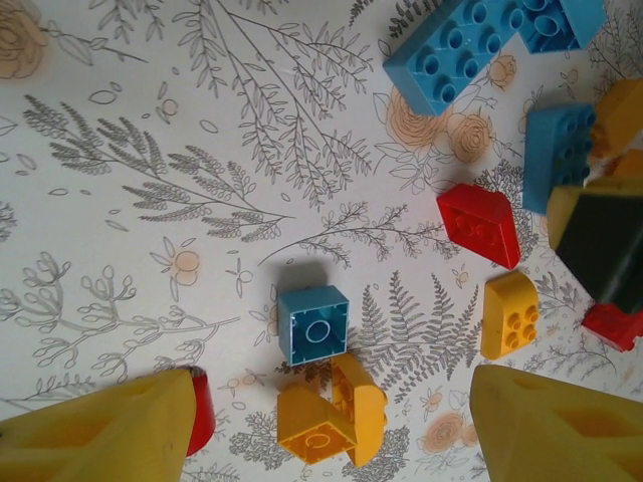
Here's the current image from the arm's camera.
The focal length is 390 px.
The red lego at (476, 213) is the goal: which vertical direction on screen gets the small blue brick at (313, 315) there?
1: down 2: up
2
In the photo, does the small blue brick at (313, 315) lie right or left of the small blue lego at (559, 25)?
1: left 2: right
1
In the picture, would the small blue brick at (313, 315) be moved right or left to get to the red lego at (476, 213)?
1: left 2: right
2
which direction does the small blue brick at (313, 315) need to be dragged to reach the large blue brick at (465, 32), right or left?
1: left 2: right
2
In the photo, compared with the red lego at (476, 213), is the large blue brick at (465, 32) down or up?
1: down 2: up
2
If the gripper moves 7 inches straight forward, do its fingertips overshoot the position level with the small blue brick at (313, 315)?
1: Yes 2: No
1
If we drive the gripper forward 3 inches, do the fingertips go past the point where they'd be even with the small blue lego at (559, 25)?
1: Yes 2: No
2
